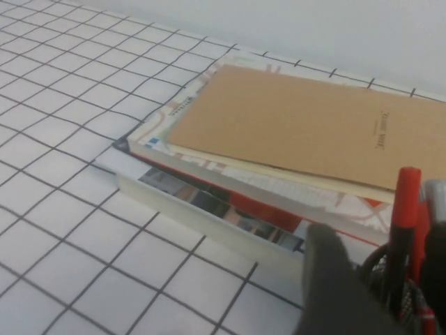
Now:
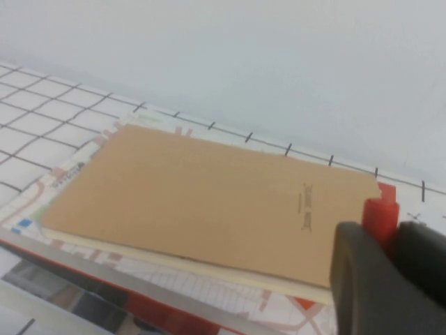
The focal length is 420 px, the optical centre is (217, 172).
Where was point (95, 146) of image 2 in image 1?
[199, 83]
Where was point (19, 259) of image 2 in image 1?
[150, 167]
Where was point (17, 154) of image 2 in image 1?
[133, 92]
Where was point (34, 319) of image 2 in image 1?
[159, 212]
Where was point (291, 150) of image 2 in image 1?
[373, 84]
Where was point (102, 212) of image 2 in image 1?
[210, 132]
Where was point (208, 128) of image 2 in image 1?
[294, 66]
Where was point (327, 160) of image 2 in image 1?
[409, 93]
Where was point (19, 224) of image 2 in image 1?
[150, 141]
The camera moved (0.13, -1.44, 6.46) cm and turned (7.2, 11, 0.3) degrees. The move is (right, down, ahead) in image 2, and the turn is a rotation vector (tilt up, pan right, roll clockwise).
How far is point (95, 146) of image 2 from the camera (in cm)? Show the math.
Same point in image 1: (199, 83)
Lens distortion: small
Without the rotation = (199, 83) rotated by (-7.2, -11, -0.3) degrees = (117, 136)
Disparity in x = 117 - 95 = 22 px
Pixels from centre = 117 - 217 = -100 px
Depth = (focal length * move right - pixels from centre * move ahead) / disparity = (420 * 0.13 - (-100) * 6.46) / 22 = (54.6 - (-646)) / 22 = 700.6 / 22 = 31.8 cm
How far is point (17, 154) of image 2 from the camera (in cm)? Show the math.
Same point in image 1: (133, 92)
Lens distortion: small
Without the rotation = (133, 92) rotated by (-7.2, -11, -0.3) degrees = (46, 143)
Disparity in x = 46 - 17 = 29 px
Pixels from centre = 46 - 217 = -171 px
Depth = (focal length * move right - pixels from centre * move ahead) / disparity = (420 * 0.13 - (-171) * 6.46) / 29 = (54.6 - (-1104.66)) / 29 = 1159.26 / 29 = 40.0 cm
